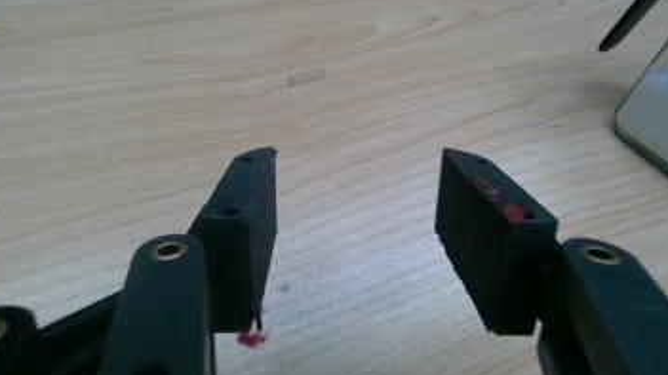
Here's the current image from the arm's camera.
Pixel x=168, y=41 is 0.00 m above the table.
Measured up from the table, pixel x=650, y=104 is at 0.02 m.
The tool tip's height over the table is 0.05 m.
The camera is 0.13 m above the table.
